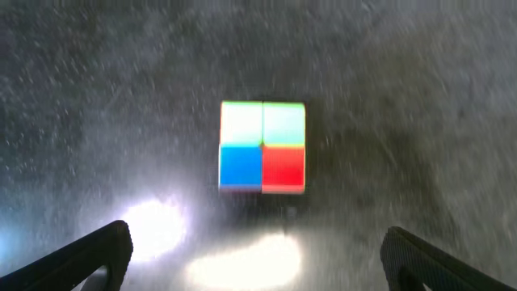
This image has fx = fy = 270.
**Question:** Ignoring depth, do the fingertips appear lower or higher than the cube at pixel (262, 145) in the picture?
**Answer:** lower

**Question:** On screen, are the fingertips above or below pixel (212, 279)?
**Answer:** above

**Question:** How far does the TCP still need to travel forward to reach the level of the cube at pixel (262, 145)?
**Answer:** 6.7 cm

